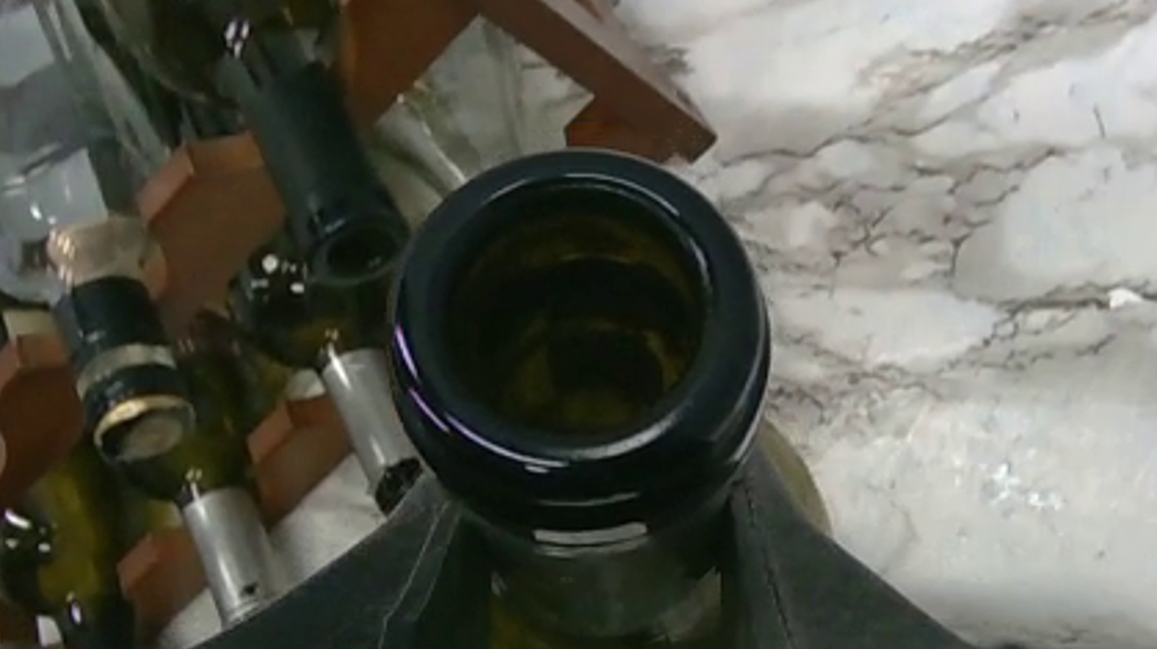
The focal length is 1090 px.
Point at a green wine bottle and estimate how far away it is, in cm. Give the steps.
Pixel: (205, 476)
Edge pixels: (130, 483), (250, 462)
Apparent size = √((250 - 130)² + (483 - 462)²) = 122 px
Real size ≈ 5.4 cm
Distance from the camera = focal length · real size / apparent size = 1090 · 5.4 / 122 = 48.2 cm
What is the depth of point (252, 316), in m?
0.44
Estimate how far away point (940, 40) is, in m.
0.37
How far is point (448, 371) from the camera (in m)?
0.10
